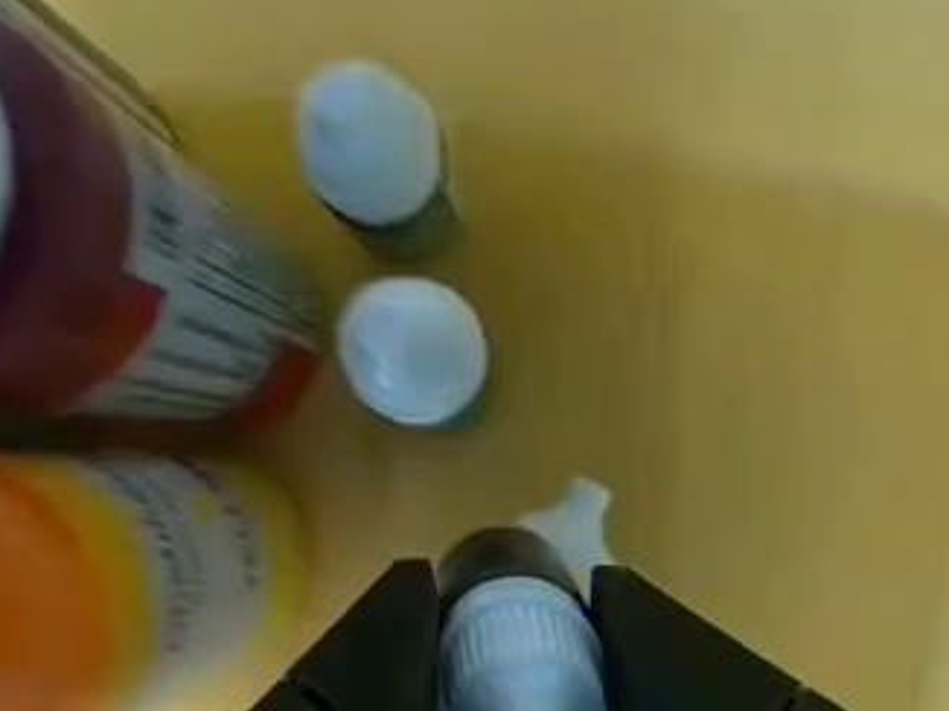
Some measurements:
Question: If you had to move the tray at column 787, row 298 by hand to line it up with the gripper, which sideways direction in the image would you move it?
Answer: left

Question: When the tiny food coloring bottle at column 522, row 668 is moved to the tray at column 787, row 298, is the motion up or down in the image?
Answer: up

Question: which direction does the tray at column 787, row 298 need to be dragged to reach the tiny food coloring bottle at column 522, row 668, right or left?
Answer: left

